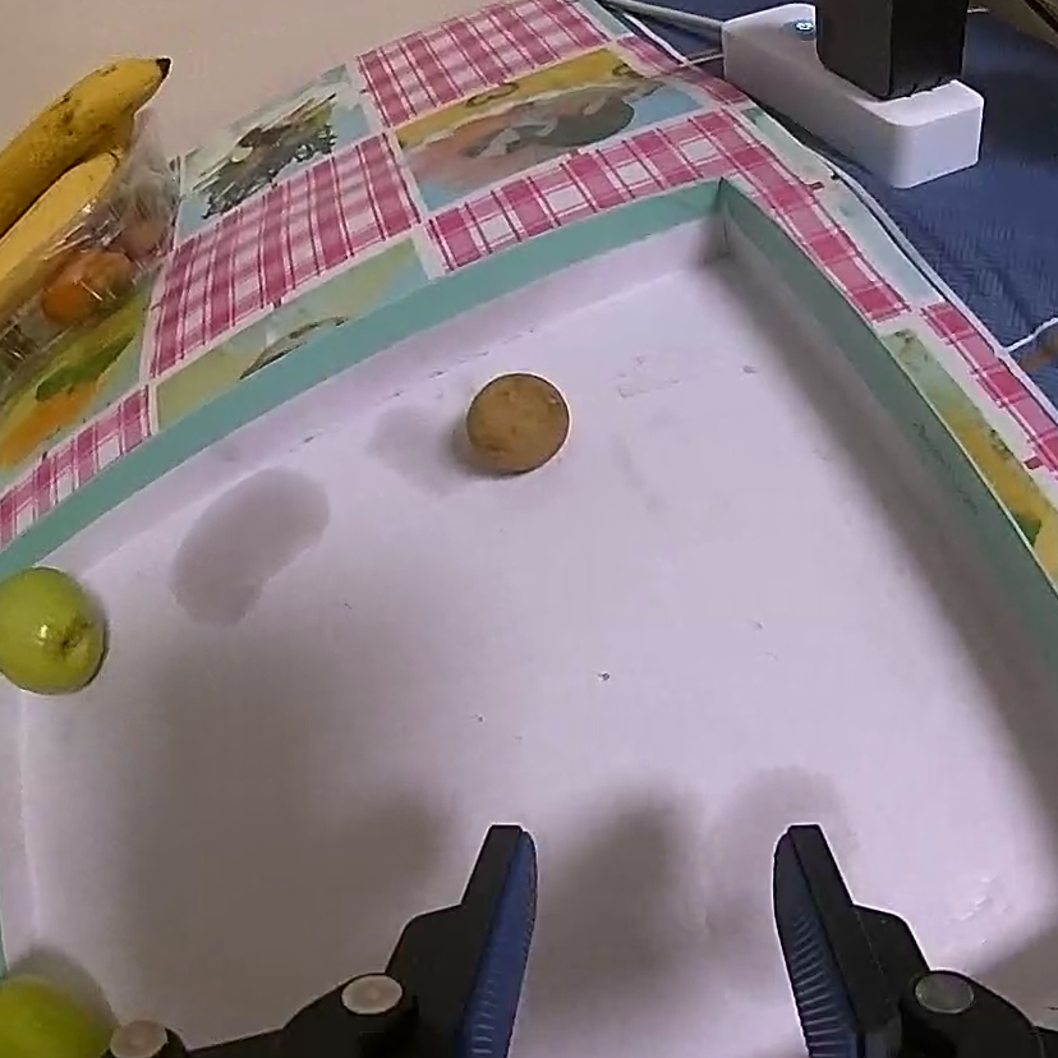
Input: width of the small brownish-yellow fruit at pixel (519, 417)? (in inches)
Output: 1.0
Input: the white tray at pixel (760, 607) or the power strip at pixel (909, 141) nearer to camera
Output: white tray
